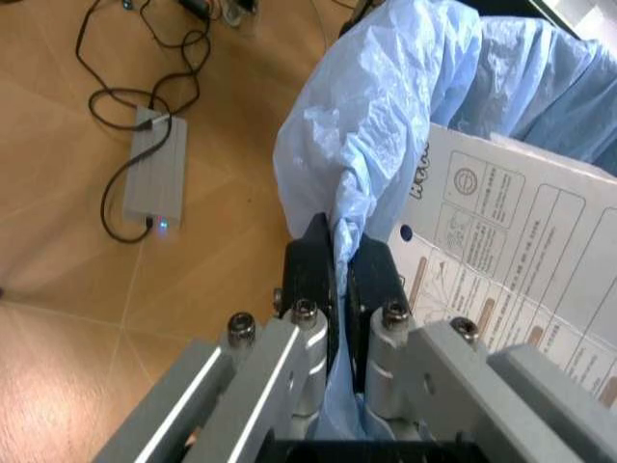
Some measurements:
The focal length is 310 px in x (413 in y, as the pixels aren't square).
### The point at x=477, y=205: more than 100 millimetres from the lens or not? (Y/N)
Y

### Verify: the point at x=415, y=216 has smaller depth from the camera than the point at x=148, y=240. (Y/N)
Y

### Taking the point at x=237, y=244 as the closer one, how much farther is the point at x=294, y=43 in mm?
469

